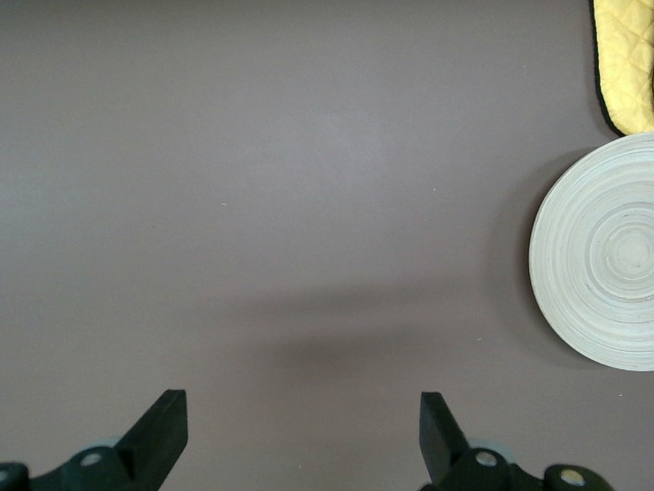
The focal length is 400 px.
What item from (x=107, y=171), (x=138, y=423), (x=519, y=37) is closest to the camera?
(x=138, y=423)

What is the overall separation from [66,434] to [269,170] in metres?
0.483

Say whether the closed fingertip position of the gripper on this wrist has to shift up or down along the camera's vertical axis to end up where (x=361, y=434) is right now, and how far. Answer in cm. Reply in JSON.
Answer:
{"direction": "down", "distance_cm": 19.7}

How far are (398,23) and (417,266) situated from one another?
12.33 inches

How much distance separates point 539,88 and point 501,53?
2.59 inches

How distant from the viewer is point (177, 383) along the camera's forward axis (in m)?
0.556

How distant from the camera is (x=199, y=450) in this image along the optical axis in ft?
1.854

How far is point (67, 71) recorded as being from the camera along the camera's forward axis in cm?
51.9

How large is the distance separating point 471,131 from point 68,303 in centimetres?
59.7

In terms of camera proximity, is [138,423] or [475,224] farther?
[475,224]

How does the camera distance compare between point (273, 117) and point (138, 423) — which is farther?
point (273, 117)

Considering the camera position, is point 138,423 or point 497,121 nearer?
point 138,423

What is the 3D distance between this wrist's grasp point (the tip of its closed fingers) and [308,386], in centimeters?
40.6

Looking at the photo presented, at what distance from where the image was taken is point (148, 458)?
0.119m

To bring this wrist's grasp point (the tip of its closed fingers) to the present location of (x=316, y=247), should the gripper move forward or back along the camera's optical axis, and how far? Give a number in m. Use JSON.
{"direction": "forward", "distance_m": 0.361}

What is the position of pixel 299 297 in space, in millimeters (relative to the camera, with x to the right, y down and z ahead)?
(-41, 64, 537)

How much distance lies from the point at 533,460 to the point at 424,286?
295mm

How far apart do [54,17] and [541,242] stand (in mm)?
690

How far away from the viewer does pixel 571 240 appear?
0.499 m

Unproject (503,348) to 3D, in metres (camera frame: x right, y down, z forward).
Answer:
(0.236, 0.134, 0.538)

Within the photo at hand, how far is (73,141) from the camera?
0.529 meters

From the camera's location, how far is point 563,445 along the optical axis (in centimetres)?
54.9

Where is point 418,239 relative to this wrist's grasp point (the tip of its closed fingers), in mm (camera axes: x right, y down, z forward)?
(127, -76, 362)

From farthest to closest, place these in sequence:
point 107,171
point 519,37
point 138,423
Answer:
point 107,171
point 519,37
point 138,423

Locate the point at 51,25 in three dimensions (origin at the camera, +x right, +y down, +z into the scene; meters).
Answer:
(-0.364, -0.294, 0.514)

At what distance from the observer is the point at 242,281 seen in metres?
0.537

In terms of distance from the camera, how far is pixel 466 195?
1.705ft
